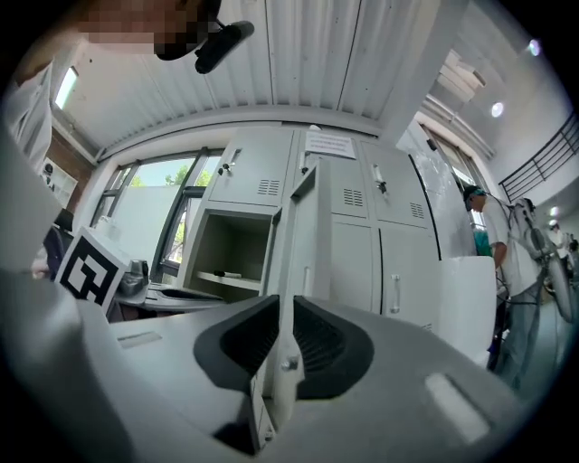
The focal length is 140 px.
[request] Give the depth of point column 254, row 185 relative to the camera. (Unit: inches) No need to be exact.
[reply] Around 18 inches.
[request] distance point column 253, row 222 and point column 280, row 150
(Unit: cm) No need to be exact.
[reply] Best guess: 31 centimeters.
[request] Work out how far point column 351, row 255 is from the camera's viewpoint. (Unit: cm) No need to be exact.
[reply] It's 36 centimeters away.
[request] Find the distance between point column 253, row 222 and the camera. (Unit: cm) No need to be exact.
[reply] Roughly 53 centimeters.
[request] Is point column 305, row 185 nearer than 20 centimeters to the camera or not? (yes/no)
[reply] No
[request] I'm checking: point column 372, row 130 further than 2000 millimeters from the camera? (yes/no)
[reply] No
